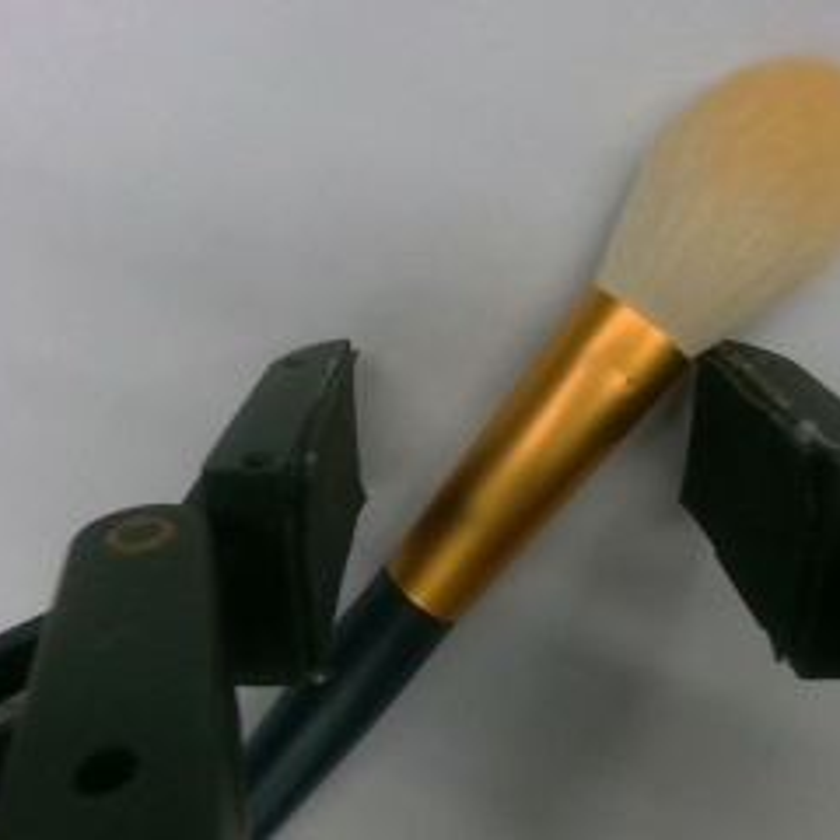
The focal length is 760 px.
Prompt: What would you say the width of the gold ferrule @ column 610, row 362 is?
Response: Roughly 0.5 inches

Prompt: Depth estimate for the brush @ column 743, row 208, please.
Response: Roughly 3.2 inches

Prompt: What is the longest dimension of the gold ferrule @ column 610, row 362?
Response: Roughly 1.7 inches

Prompt: Estimate the real-world distance between the brush @ column 743, row 208 and the gold ferrule @ column 610, row 362.
Response: Roughly 0.9 inches

